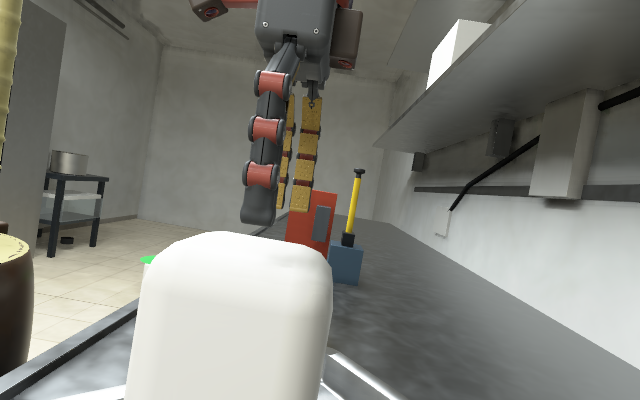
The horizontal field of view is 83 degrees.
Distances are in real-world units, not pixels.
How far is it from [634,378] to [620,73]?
839mm

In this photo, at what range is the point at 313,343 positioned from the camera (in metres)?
0.225

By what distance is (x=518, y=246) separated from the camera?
5.124 ft

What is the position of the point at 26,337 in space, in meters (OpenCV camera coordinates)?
(-0.462, 0.217, 0.566)

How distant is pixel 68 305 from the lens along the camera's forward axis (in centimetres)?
257.9

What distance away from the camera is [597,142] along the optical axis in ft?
3.920

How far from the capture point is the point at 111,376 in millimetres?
446

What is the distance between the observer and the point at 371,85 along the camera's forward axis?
21.027 ft

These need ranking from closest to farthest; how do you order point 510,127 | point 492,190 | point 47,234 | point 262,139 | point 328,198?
point 262,139, point 328,198, point 510,127, point 492,190, point 47,234

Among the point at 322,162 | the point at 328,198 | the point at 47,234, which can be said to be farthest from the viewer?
the point at 322,162

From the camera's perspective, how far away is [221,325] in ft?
0.713

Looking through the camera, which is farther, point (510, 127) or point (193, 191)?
point (193, 191)

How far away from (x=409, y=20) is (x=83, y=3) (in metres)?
4.198

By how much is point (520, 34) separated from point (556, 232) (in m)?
0.762

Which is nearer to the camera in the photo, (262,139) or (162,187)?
(262,139)

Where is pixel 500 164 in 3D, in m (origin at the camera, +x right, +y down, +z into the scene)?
(0.911, -0.179, 1.813)

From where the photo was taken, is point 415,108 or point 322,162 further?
point 322,162

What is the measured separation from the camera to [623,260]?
1.015m

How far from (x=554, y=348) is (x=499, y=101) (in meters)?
1.032

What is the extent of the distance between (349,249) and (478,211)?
4.127 ft

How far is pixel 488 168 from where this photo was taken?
6.549ft

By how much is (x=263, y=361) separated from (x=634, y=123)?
1.316 metres

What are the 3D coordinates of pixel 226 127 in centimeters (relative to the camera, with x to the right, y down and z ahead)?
(-169.1, -131.1, 650.1)
